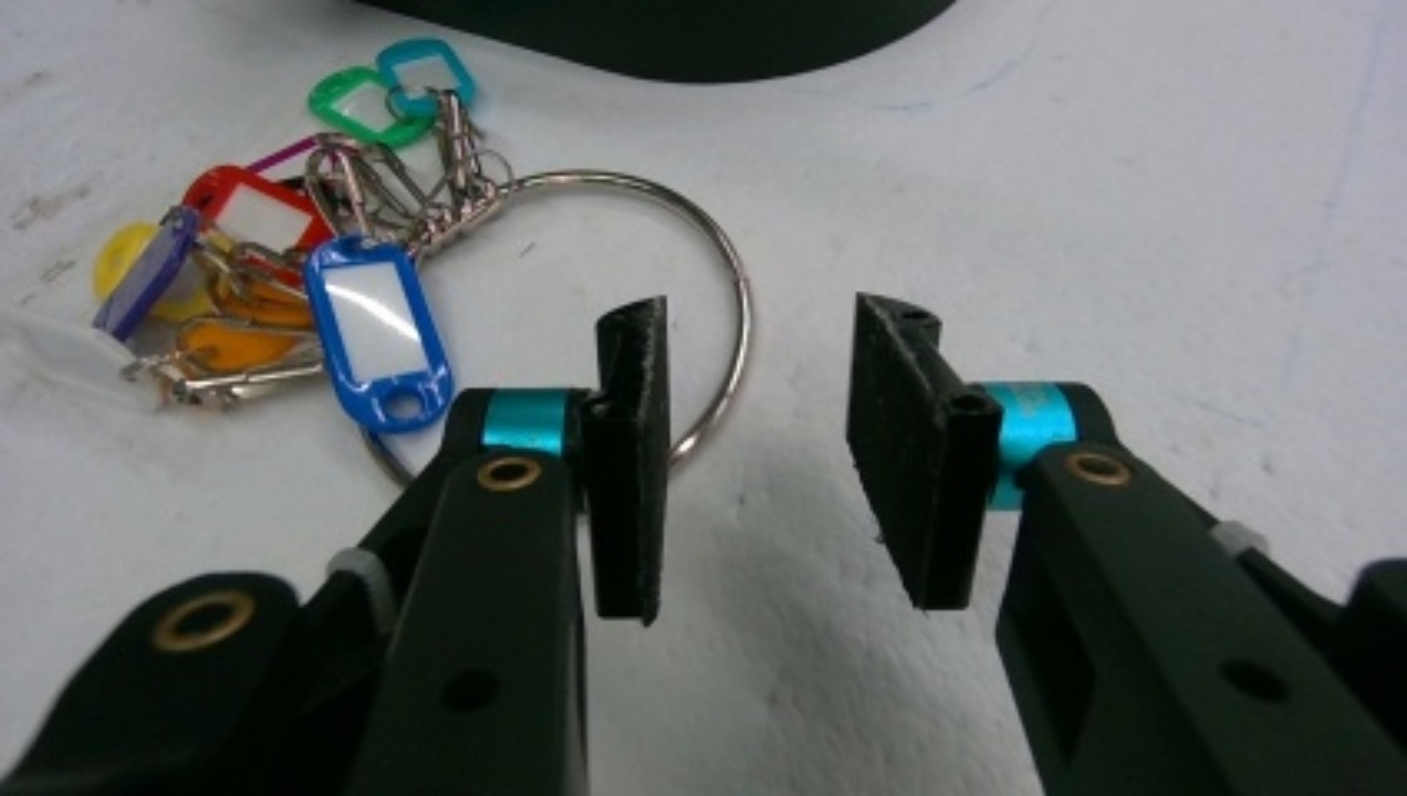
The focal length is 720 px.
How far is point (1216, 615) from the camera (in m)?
0.055
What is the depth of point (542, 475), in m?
0.073
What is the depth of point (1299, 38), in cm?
17.3
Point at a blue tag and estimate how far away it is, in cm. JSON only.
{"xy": [383, 353], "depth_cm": 14.2}
